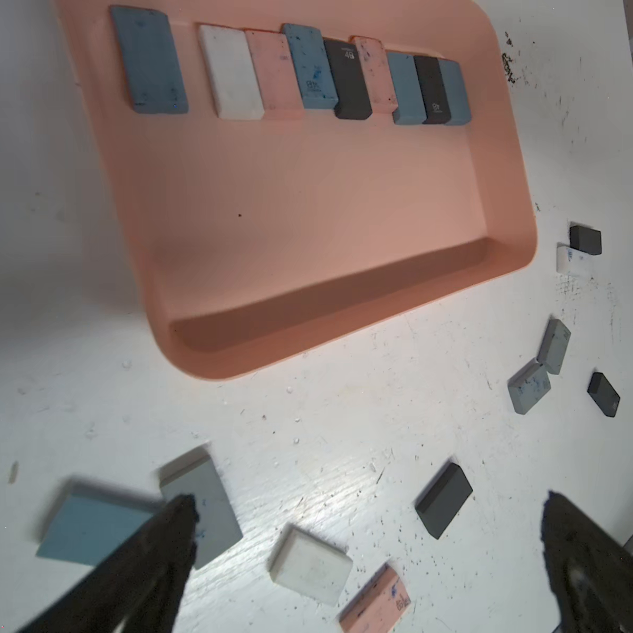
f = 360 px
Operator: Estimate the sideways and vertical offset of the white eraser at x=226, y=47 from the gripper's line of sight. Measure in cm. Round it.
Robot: Move the gripper 8 centimetres to the left and 12 centimetres up.
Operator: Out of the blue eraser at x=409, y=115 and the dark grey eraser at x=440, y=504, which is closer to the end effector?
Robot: Looks like the dark grey eraser.
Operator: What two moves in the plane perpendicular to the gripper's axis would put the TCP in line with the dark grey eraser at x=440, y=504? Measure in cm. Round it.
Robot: The in-plane displacement from the gripper axis to the dark grey eraser at x=440, y=504 amounts to 5 centimetres to the right and 15 centimetres down.
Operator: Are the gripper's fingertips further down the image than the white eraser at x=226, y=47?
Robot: Yes.
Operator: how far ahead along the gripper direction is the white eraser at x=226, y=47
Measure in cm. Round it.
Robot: I'd say 17 centimetres.
